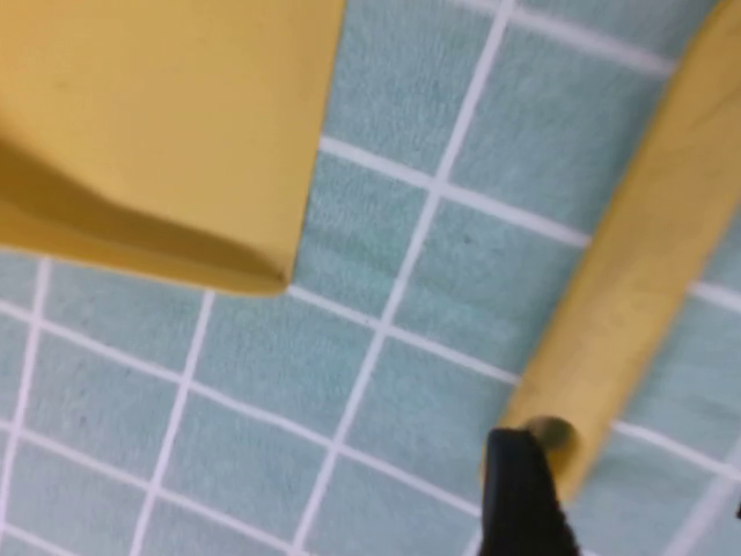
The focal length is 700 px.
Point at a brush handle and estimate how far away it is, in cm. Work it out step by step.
Pixel: (631, 279)
Opposite edges: (600, 224), (699, 274)
Apparent span = sqrt((699 - 600)^2 + (274 - 224)^2) = 111 px
Real span ≈ 2.3 cm
Distance = focal length * real span / apparent span = 700 * 2.3 / 111 = 14.5 cm
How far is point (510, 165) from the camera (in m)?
0.166
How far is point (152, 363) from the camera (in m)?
0.205
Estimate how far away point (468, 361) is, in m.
0.185
